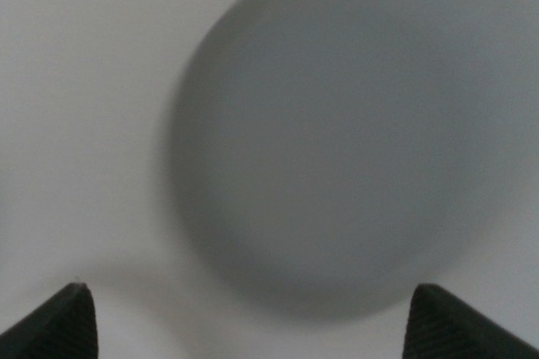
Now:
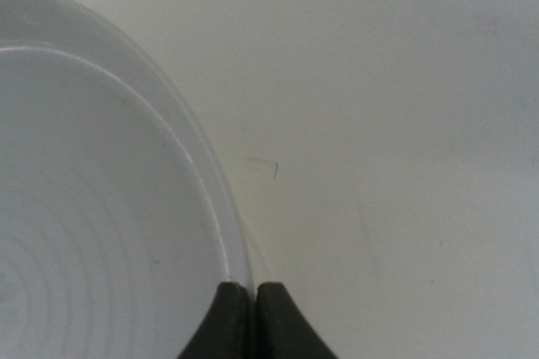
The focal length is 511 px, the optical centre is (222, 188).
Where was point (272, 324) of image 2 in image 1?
on the gripper
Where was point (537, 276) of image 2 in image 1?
out of view
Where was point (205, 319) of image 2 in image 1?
on the gripper
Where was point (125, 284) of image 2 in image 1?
out of view
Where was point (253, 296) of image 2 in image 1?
on the gripper
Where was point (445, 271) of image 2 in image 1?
out of view
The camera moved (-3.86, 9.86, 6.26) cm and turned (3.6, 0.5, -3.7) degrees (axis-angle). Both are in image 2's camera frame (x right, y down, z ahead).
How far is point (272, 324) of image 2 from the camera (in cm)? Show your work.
In image 1: it moves with the camera, so can't triangulate
Estimated depth ≈ 9.5 cm
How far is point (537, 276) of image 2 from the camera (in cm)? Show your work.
In image 1: out of view, so can't triangulate
Estimated depth ≈ 18.2 cm
